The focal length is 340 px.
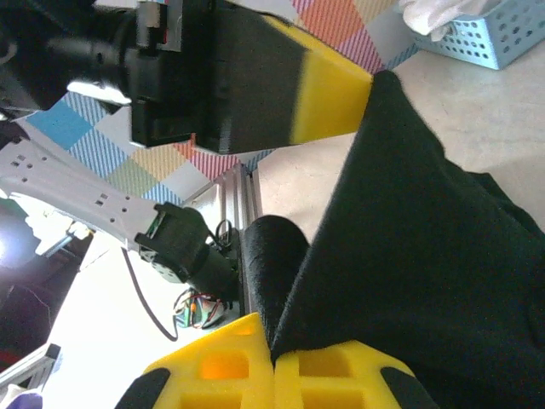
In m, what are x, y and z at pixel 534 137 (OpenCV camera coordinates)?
(0.274, -0.070, 0.342)

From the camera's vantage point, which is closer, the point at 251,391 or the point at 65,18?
the point at 251,391

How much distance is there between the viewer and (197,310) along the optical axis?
0.494 metres

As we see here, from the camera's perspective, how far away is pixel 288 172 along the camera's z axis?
592 mm

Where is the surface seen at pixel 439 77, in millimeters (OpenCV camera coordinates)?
(256, -192, 496)

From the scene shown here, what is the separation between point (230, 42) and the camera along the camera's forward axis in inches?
5.28

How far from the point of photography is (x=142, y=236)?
1.315ft

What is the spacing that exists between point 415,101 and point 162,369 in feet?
1.730

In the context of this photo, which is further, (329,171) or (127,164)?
(127,164)

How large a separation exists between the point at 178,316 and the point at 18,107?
389mm

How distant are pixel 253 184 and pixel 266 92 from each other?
543 millimetres

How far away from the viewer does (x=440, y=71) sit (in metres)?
0.504

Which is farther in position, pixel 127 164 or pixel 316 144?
pixel 127 164

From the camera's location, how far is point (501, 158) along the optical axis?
350mm

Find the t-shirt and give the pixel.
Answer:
[426, 247]

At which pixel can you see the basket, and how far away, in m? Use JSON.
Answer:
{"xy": [494, 37], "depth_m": 0.396}

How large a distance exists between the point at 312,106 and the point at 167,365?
0.099 metres

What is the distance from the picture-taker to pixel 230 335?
0.076 metres

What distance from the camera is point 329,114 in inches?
5.03
